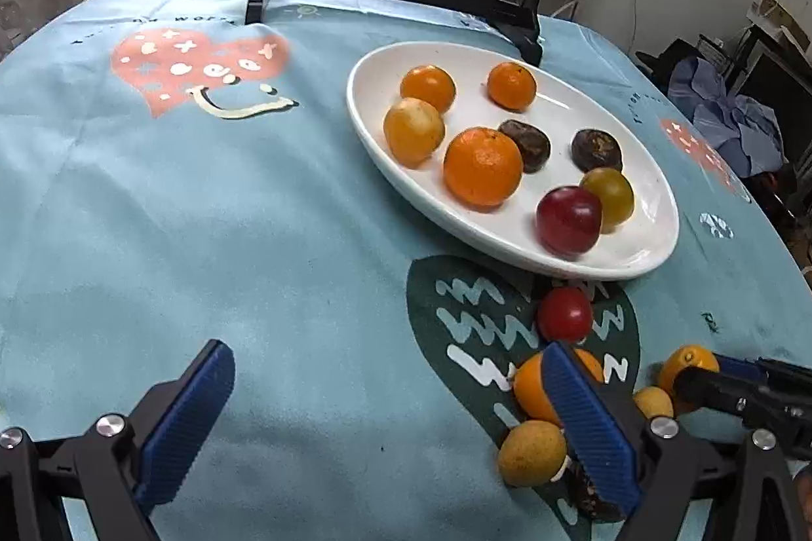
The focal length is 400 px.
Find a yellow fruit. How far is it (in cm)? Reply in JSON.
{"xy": [533, 451], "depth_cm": 12.8}
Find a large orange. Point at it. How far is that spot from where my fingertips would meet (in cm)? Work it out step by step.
Where the fingertips would meet: pixel (385, 334), depth ≈ 13.1 cm
Large orange: pixel (482, 158), depth ≈ 21.2 cm
Ahead = object depth − fingertip depth = 21.2 − 13.1 = 8.1 cm
Right of the fingertips ≈ 5.2 cm
Down from the fingertips ≈ -7.3 cm
Straight-line distance = √(ahead² + right² + down²) = √(8.1² + 5.2² + (-7.3)²) = 12.1 cm
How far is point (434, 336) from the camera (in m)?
0.175
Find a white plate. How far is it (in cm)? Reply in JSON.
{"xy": [642, 230], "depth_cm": 24.8}
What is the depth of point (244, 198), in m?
0.204
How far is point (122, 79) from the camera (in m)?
0.242
